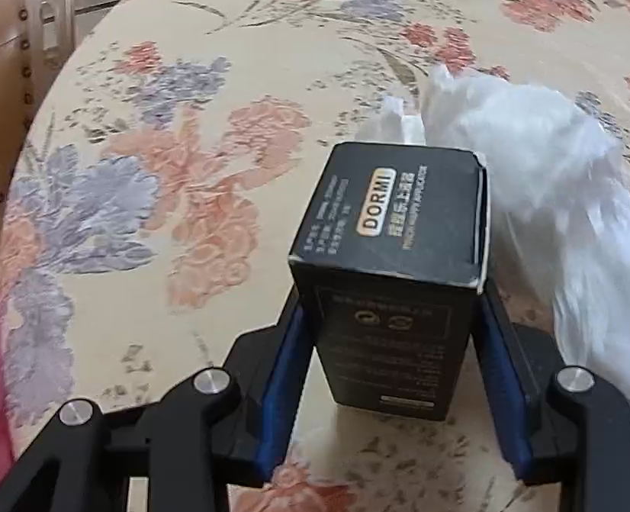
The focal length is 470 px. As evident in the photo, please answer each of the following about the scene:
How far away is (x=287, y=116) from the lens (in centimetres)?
26.6

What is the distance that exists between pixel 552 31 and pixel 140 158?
35.5 cm

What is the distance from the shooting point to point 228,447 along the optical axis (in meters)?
0.073

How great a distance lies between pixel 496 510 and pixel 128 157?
242 millimetres

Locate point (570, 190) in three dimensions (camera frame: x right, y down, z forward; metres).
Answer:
(0.077, -0.018, 0.126)

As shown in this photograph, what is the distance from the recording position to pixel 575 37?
0.339 meters

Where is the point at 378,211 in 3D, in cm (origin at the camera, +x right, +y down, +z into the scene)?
(1.4, -0.9, 10.0)

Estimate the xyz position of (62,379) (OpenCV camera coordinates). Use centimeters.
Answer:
(-10.4, 5.4, 16.9)

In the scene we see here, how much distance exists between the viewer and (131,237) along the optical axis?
0.699ft

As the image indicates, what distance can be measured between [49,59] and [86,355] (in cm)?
38.1

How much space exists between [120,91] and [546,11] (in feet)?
1.290

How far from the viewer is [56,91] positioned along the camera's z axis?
292mm

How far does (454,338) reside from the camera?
3.95 inches

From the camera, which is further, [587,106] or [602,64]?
[602,64]

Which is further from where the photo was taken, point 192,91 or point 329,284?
point 192,91

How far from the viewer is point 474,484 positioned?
5.65 inches

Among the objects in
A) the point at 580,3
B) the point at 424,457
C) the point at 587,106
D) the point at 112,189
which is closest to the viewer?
the point at 424,457

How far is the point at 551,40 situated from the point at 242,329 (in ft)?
1.132

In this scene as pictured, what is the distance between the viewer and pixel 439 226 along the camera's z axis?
9.5 centimetres

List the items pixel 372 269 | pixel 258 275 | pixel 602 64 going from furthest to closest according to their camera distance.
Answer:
pixel 602 64
pixel 258 275
pixel 372 269

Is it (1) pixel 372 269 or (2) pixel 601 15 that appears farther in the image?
(2) pixel 601 15

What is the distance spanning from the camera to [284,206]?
0.224m

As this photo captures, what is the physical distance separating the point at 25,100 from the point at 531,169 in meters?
0.488
